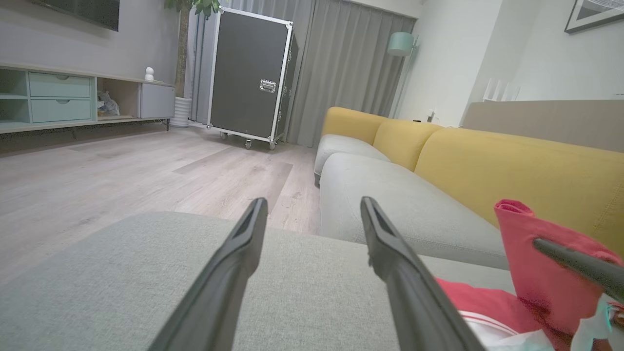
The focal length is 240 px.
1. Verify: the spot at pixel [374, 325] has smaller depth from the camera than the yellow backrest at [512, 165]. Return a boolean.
true
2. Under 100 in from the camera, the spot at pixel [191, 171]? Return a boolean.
true
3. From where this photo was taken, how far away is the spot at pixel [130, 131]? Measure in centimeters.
223.9 cm
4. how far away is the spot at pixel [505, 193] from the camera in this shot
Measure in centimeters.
84.4 cm
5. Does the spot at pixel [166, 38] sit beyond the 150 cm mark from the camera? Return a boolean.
true
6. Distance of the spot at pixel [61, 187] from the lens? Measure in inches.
41.3 in
